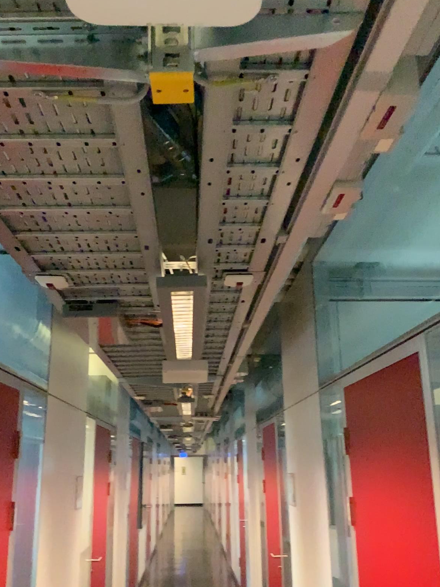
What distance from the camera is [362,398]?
2.58 meters

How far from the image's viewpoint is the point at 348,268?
3991 millimetres

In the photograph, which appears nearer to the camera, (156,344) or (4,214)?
(4,214)

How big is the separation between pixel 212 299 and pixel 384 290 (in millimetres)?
2521

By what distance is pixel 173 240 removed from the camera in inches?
142

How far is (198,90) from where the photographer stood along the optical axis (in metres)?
1.01

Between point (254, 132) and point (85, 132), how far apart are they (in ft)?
1.00

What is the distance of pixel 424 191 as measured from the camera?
143 inches

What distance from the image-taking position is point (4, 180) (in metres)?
1.22

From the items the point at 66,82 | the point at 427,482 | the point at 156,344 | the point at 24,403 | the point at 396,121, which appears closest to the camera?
the point at 66,82

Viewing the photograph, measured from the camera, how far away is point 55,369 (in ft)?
11.2

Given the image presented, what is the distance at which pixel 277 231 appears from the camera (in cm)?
152

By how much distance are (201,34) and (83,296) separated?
1.38 m

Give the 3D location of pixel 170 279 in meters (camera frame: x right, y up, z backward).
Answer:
(-0.15, 0.04, -1.83)

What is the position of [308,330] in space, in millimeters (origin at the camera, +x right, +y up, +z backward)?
(532, -221, -3606)

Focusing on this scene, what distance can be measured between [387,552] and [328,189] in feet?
5.00

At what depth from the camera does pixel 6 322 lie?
11.1 ft

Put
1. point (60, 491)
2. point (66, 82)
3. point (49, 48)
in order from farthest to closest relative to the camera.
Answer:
1. point (60, 491)
2. point (66, 82)
3. point (49, 48)

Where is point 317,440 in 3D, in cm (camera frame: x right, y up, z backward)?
(57, -86, -352)

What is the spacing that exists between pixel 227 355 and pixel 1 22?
2.46m

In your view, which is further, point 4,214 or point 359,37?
point 4,214

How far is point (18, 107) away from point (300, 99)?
0.46m

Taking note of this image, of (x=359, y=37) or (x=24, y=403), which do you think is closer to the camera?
(x=359, y=37)
